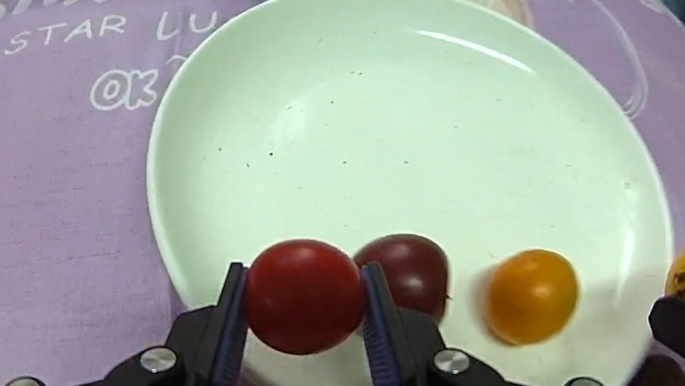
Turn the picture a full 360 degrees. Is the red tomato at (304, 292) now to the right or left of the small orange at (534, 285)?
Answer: left
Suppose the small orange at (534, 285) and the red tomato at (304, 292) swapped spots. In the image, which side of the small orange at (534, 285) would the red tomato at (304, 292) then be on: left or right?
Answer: right
